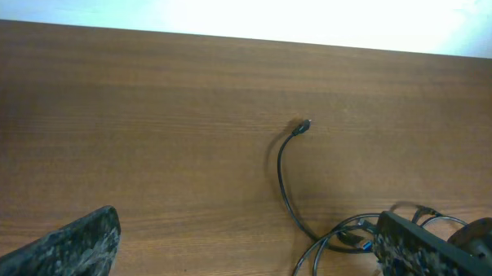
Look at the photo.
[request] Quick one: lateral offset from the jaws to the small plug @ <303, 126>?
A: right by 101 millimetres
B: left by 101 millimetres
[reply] A: right by 101 millimetres
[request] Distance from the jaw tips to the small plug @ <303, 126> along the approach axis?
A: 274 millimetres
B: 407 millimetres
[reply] B: 407 millimetres
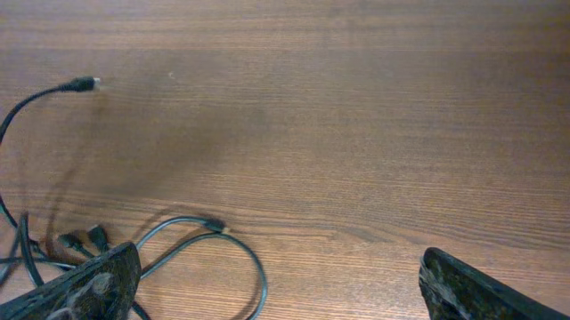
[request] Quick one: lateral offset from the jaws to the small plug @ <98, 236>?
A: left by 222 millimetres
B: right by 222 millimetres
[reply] A: left by 222 millimetres
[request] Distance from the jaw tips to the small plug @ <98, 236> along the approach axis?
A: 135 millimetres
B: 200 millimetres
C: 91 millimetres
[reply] B: 200 millimetres
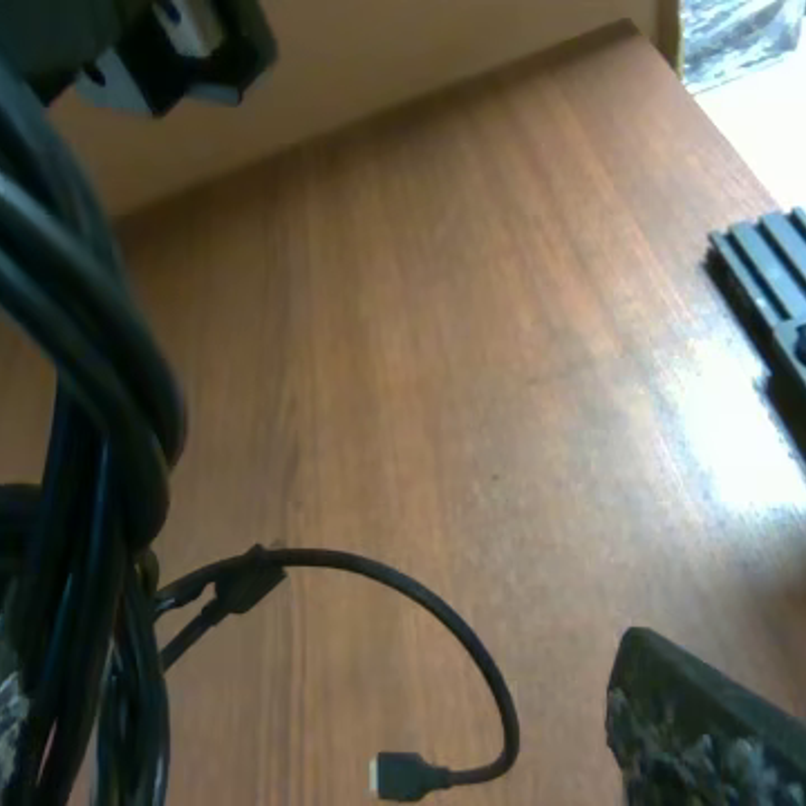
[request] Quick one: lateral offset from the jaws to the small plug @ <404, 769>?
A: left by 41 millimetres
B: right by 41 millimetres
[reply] B: right by 41 millimetres
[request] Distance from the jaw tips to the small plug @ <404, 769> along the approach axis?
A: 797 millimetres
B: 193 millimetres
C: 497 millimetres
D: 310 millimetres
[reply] B: 193 millimetres
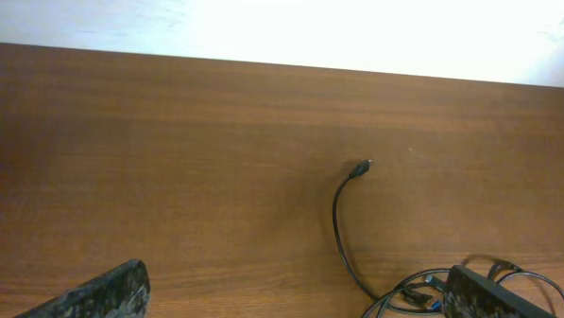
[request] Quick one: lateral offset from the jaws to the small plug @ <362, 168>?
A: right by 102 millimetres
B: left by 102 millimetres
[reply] A: right by 102 millimetres
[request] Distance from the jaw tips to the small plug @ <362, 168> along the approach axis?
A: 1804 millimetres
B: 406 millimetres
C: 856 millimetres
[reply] B: 406 millimetres
